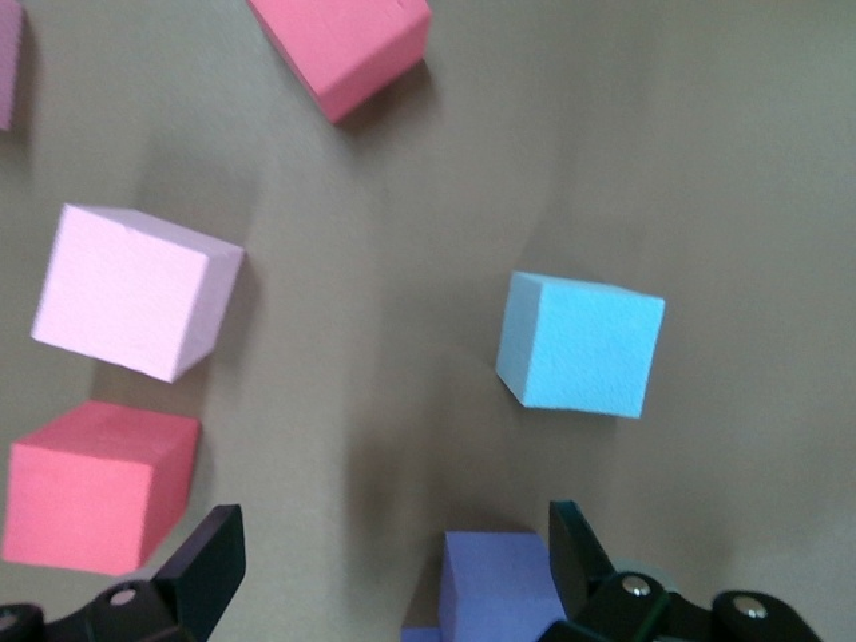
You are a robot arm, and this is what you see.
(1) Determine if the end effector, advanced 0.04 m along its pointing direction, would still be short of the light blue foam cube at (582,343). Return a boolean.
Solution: True
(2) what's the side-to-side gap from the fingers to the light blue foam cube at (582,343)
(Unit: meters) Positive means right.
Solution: 0.081
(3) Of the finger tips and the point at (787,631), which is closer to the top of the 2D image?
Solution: The finger tips
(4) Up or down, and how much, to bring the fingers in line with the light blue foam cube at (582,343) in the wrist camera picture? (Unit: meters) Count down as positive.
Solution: -0.042
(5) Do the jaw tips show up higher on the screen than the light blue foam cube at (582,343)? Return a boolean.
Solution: False
